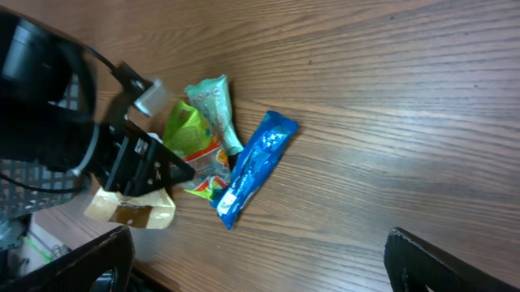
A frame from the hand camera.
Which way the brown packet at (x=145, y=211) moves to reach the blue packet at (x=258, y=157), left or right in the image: right.
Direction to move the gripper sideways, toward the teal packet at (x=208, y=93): left.
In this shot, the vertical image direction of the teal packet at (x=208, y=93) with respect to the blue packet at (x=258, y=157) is up.
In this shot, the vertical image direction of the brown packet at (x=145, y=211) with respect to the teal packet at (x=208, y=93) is down.
